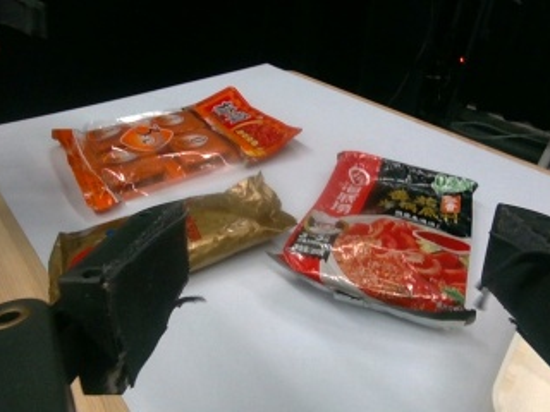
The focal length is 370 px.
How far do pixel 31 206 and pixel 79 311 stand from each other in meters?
0.37

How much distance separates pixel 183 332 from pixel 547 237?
0.24m

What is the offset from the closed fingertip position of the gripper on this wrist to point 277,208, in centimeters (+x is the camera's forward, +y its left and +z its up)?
(22.7, 1.3, 0.6)

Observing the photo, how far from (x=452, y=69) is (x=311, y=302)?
1780mm

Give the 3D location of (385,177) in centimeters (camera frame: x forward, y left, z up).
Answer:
(39.7, -12.0, 3.1)

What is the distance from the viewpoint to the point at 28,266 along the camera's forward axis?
33.3cm

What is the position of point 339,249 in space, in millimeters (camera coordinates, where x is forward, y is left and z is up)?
(280, -49, -33)

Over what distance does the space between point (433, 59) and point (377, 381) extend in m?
1.73

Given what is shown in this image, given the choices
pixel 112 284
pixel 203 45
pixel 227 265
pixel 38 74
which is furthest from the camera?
pixel 203 45

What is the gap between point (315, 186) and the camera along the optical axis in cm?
41.4

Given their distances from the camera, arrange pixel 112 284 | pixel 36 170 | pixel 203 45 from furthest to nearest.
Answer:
1. pixel 203 45
2. pixel 36 170
3. pixel 112 284

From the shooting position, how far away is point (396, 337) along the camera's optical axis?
265mm

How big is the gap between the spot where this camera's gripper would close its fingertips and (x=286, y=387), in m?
0.17

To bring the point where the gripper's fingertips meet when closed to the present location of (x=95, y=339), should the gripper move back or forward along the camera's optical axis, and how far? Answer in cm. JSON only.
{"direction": "back", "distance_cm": 4.5}

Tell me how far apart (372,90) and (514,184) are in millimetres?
1366

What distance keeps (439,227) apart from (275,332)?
169 mm

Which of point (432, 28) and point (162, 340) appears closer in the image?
point (162, 340)

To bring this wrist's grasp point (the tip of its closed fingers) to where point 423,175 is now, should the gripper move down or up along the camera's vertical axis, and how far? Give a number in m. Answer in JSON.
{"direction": "up", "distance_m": 0.040}

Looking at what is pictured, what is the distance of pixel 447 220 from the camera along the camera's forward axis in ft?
1.08

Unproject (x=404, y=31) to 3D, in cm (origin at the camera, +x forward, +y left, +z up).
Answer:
(145.4, -51.8, 69.6)

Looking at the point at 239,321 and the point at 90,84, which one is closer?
the point at 239,321

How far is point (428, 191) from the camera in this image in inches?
14.93

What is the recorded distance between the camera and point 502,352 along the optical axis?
25.4 cm

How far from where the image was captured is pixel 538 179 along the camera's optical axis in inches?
17.09

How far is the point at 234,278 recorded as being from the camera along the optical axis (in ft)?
1.01

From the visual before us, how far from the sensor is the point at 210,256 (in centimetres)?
30.1
